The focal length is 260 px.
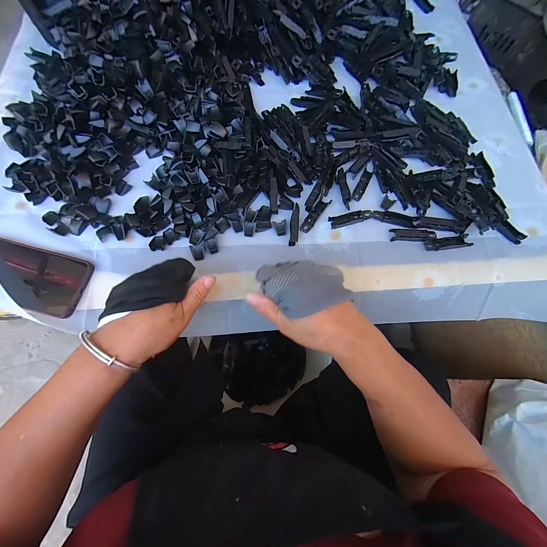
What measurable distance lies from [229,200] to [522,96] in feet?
2.345

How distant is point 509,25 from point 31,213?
39.17 inches

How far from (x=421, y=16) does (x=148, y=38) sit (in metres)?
0.539

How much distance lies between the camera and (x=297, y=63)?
45.5 cm

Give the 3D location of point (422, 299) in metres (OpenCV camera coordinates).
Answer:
(0.206, 0.035, 0.363)

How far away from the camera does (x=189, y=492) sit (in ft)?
0.679

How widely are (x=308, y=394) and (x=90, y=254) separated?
1.265 ft

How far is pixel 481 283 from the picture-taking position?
0.356m

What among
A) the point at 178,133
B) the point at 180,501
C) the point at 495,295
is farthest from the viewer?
the point at 178,133

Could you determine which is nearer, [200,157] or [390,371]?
[390,371]

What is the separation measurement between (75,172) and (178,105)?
0.180 m

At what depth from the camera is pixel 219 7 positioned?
41.8 centimetres

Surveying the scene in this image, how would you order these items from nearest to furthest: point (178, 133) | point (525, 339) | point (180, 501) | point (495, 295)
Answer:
point (180, 501), point (495, 295), point (178, 133), point (525, 339)

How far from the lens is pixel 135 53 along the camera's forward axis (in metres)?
0.387

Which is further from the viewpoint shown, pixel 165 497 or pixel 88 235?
pixel 88 235

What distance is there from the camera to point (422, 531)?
18.2 centimetres

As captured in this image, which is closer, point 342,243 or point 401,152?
point 342,243

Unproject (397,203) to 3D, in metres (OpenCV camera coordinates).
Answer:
(0.188, -0.106, 0.397)

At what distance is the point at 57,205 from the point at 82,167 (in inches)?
2.52

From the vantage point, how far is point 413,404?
263 mm

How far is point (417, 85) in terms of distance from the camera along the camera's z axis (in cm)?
45.5

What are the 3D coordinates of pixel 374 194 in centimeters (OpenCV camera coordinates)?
(15.3, -11.9, 39.4)

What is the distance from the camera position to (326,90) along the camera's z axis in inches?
17.67
